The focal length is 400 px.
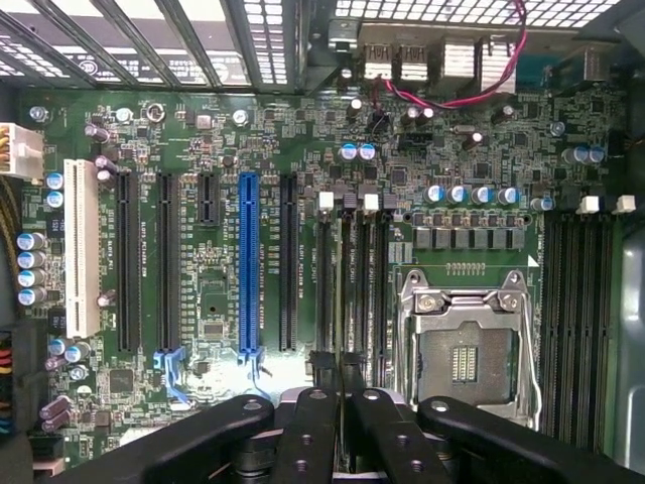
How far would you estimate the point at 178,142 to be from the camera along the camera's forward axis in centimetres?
20.2

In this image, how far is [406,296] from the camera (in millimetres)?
211

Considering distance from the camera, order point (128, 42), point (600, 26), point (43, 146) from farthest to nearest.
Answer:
point (43, 146), point (600, 26), point (128, 42)

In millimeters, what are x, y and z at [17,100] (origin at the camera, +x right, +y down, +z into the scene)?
(-151, -73, 195)

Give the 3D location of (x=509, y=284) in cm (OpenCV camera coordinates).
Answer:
(10.3, 2.1, 21.6)

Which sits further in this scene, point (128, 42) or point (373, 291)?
point (373, 291)

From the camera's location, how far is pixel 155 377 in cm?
20.6

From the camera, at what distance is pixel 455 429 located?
0.09 meters

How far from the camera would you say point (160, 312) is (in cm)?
20.0

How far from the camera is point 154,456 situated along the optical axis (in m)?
0.08

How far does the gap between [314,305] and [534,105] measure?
16.0 cm

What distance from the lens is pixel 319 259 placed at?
0.21 meters

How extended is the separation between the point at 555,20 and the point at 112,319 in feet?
0.82

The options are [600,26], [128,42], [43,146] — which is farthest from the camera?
[43,146]

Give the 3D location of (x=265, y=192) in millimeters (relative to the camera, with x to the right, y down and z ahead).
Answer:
(-29, -28, 206)

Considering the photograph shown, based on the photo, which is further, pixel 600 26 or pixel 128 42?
pixel 600 26

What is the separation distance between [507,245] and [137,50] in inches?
7.77

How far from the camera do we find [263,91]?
0.20 m

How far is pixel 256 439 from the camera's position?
0.09 metres

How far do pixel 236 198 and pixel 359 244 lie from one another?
6.8 centimetres

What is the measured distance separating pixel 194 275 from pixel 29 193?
92mm

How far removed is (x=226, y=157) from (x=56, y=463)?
0.18 metres
